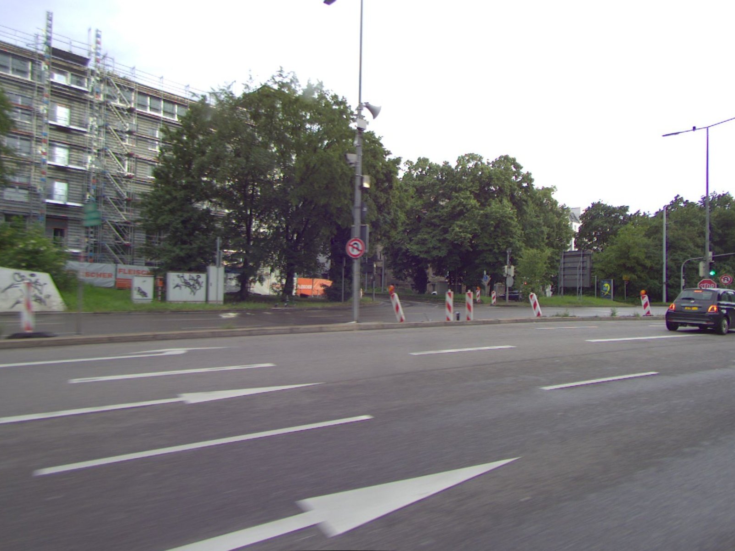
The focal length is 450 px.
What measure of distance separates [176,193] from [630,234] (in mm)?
58168

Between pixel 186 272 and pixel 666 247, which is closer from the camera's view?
pixel 186 272

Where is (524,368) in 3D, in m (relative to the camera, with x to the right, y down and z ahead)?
(2.60, 1.48, 7.67)

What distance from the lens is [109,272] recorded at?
33959 mm

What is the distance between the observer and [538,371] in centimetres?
748

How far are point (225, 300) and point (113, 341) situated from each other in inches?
706

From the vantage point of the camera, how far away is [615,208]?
79.4 metres

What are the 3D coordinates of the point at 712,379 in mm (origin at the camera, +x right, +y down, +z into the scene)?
(5378, 1559, 7358)

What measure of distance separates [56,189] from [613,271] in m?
65.2

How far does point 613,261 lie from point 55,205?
213 feet

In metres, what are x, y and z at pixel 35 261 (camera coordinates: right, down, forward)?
(-15.67, -0.62, 20.52)

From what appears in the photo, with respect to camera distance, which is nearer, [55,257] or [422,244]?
[55,257]

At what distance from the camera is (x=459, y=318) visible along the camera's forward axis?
52.1 feet

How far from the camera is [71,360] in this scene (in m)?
7.17

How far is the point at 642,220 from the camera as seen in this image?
233 feet

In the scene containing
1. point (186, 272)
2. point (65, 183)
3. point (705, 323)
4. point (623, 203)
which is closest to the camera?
point (705, 323)

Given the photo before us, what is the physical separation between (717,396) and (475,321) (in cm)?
1027

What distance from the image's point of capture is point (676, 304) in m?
14.8

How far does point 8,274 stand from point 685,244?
72.0m

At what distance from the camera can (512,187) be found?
5502cm

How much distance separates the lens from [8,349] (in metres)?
7.95

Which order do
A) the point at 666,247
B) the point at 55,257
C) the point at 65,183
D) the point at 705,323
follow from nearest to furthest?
1. the point at 705,323
2. the point at 55,257
3. the point at 65,183
4. the point at 666,247

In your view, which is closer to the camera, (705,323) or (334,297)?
(705,323)
